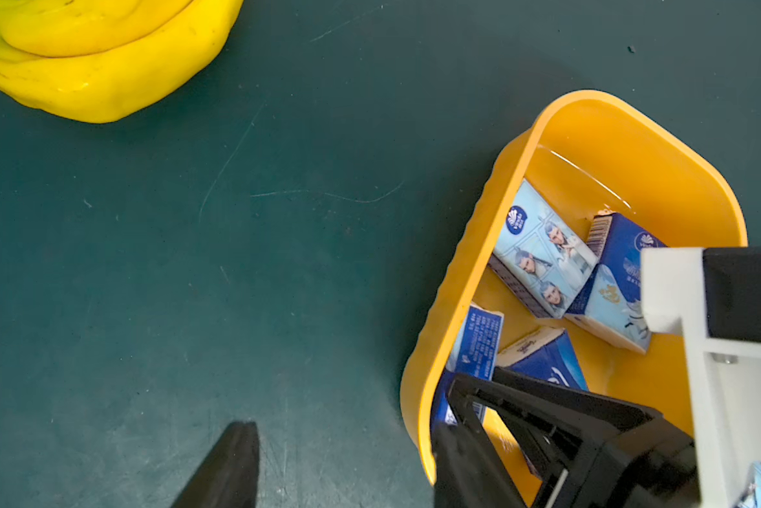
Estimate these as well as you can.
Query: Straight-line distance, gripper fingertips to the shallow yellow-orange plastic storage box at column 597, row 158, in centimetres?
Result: 29.3 centimetres
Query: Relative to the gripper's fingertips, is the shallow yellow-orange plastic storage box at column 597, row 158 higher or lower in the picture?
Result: higher
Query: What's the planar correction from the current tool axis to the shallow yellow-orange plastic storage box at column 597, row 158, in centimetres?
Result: right 17.9 centimetres, down 2.4 centimetres
